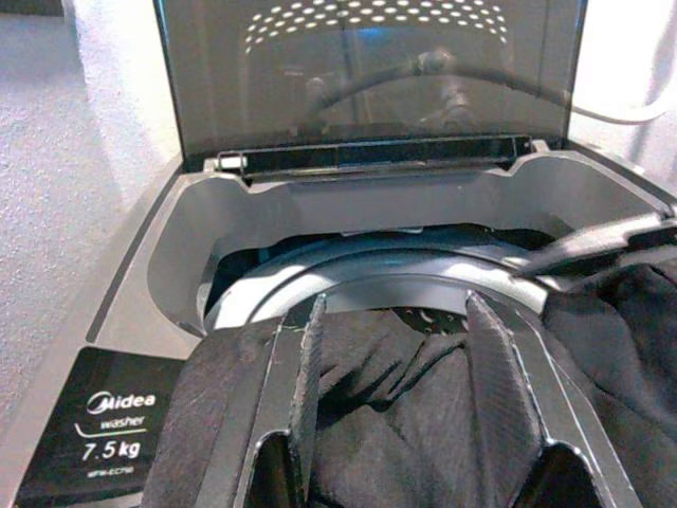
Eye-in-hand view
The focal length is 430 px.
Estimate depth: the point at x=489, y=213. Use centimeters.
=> 47.0 centimeters
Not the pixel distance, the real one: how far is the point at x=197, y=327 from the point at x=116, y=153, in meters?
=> 0.440 meters
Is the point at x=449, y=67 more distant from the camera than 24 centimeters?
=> Yes
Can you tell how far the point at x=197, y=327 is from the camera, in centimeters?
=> 29.0 centimeters
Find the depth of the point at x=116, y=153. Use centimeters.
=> 61.3 centimeters
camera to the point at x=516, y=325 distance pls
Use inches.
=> 3.4 inches
